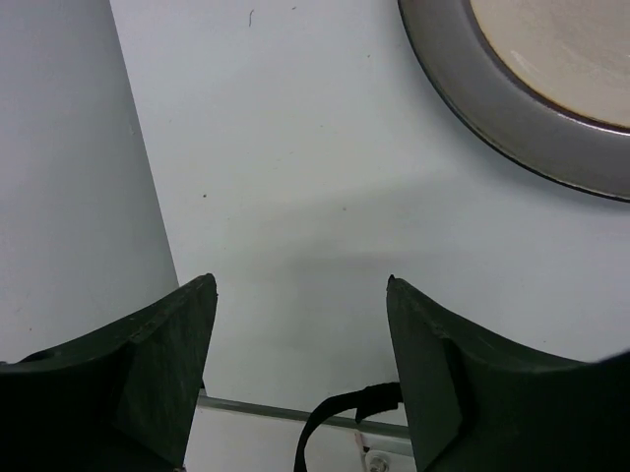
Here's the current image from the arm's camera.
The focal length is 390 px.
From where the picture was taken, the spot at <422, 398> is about 0.097 meters away.
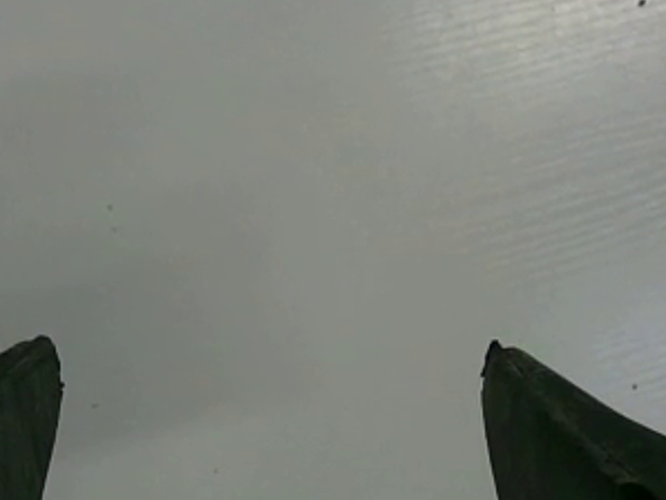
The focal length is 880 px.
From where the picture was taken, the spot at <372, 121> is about 0.344 meters away.
